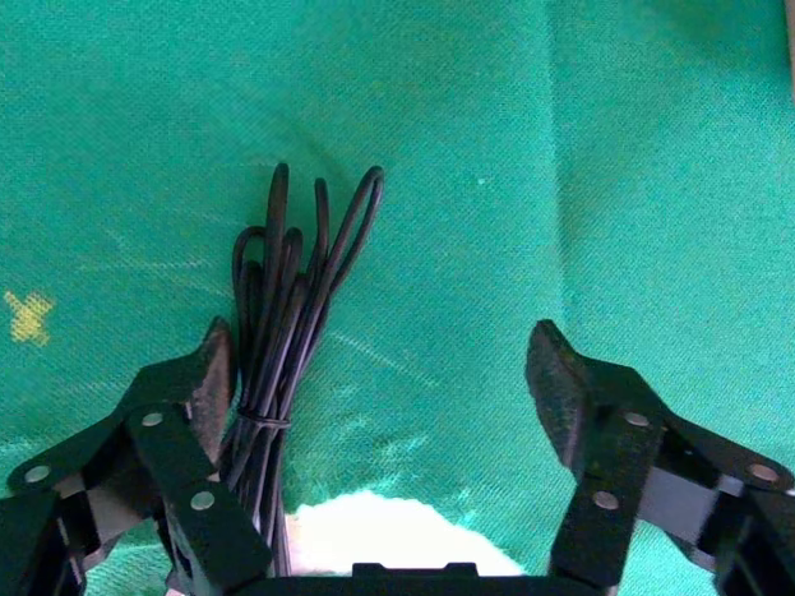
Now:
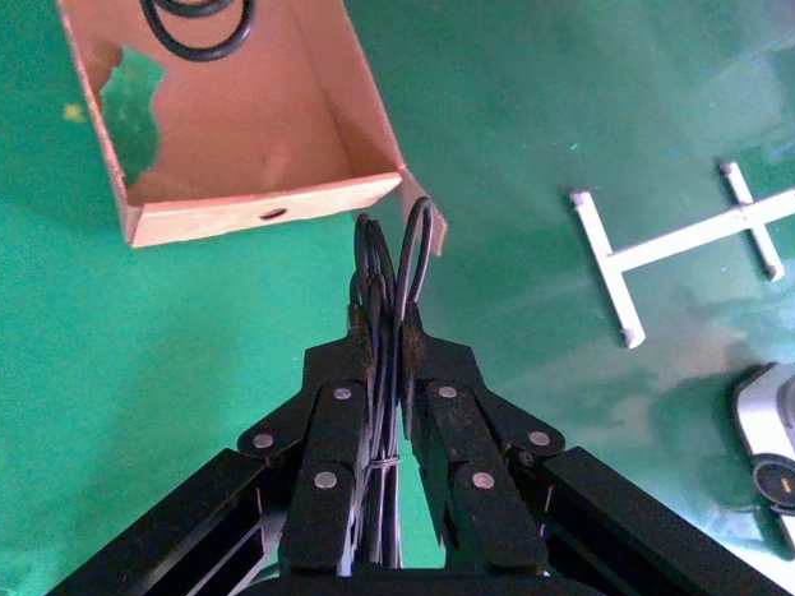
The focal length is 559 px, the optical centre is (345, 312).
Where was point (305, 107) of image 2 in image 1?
out of view
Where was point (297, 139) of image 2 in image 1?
out of view
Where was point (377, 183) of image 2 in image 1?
out of view
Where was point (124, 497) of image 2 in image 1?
hidden
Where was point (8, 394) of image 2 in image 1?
[572, 291]
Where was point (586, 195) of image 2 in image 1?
out of view
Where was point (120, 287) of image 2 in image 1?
[742, 160]
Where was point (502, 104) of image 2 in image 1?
out of view
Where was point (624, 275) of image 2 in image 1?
out of view
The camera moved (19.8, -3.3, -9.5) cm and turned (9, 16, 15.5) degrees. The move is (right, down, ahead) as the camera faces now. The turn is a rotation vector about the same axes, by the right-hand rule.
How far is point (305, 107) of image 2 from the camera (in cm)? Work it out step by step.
Match in image 1: out of view, so can't triangulate
Estimated depth ~ 40.7 cm
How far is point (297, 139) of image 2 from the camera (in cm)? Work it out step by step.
Match in image 1: out of view, so can't triangulate
Estimated depth ~ 39.8 cm
